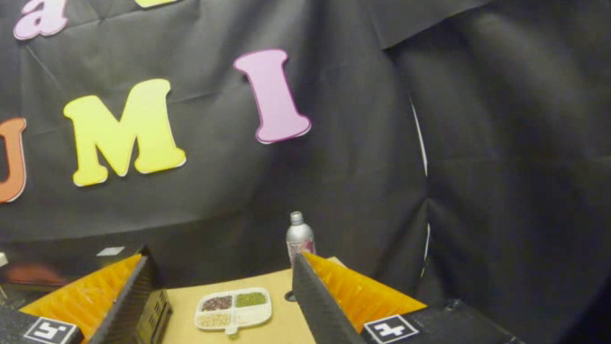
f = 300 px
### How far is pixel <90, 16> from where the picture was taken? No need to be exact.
65 centimetres

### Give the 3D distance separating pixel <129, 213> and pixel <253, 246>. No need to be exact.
38 centimetres

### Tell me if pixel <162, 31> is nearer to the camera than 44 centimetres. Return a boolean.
false

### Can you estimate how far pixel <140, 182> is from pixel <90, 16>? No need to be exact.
70 centimetres

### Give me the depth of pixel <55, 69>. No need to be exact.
63 centimetres

